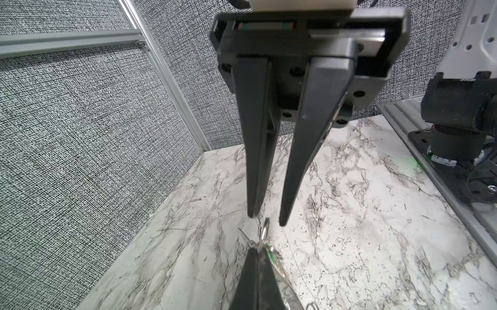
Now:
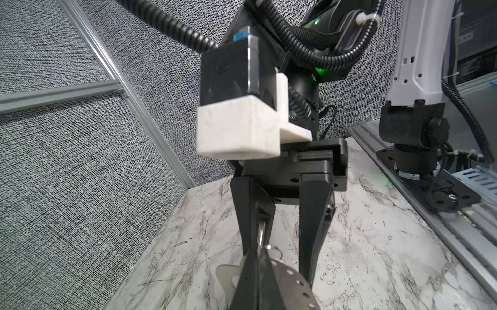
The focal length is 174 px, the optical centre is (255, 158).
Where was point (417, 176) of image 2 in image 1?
[453, 162]
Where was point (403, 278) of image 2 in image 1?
[417, 261]
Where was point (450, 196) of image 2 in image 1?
[490, 187]
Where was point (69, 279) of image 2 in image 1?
[98, 216]
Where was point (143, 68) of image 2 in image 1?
[164, 18]
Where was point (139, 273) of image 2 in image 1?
[157, 221]
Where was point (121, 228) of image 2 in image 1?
[142, 180]
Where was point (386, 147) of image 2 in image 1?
[421, 128]
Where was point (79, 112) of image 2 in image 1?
[103, 61]
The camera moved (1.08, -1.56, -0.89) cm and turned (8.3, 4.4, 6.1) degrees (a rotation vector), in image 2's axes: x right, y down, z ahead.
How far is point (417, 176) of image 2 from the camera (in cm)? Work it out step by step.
Match in image 1: (453, 162)
Lens distortion: small
With the camera's turn undone = (453, 162) rotated by (-8.3, -4.4, -6.1) degrees = (426, 167)
Disparity in x = 426 − 417 = 9 px, too small to triangulate
Estimated depth ≈ 34.5 cm
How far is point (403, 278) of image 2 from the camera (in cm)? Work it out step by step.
Match in image 1: (417, 261)
Lens distortion: small, but non-square pixels can throw off triangulation
Estimated depth ≈ 23.9 cm
